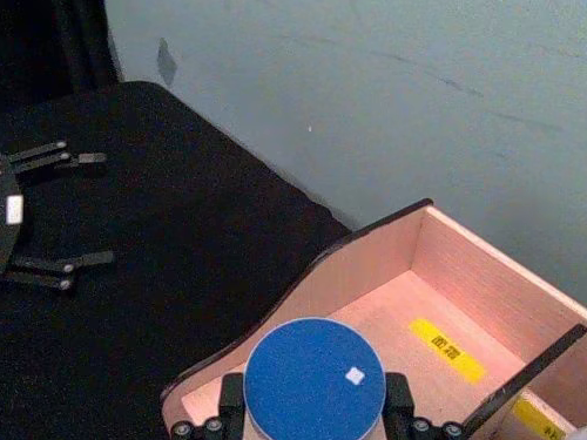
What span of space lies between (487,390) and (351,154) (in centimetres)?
25.8

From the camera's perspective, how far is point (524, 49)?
0.916ft

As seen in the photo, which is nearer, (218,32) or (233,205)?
(233,205)

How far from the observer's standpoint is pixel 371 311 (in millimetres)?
287

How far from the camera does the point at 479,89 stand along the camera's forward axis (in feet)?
1.027

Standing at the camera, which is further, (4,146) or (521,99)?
(4,146)

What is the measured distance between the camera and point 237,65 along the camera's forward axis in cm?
54.6

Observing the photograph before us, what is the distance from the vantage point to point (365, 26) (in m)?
0.371

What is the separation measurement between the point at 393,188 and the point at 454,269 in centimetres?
14.9

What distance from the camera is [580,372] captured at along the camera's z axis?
230 mm

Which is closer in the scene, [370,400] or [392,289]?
[370,400]

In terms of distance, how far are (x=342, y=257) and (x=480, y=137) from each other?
0.481ft

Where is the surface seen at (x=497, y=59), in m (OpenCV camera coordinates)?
(0.128, -0.101, 0.295)

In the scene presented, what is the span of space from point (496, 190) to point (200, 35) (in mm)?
423

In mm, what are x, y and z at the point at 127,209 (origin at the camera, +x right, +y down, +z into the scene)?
(-181, -11, 503)

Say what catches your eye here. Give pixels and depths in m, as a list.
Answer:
- divider [525, 373]: 0.200 m
- jar [314, 386]: 0.148 m

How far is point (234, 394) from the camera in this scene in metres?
0.146

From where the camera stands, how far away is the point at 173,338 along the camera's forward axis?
37.2 centimetres
